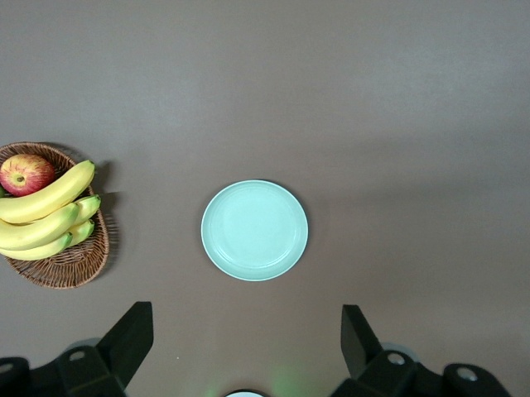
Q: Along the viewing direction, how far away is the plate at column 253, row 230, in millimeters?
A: The camera is separated from the plate at column 253, row 230 by 619 mm.
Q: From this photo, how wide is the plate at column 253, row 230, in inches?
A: Measured across, the plate at column 253, row 230 comes to 7.9 in.
